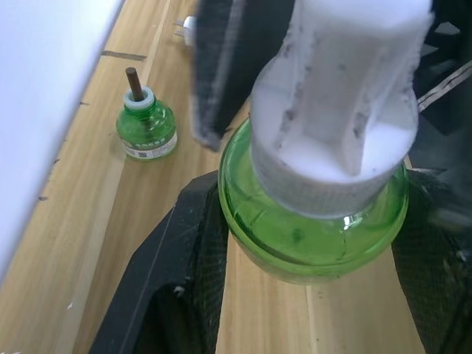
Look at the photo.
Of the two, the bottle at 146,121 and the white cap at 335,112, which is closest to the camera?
white cap

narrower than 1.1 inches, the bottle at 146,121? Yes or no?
No

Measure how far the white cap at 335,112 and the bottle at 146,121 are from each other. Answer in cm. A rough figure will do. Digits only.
24

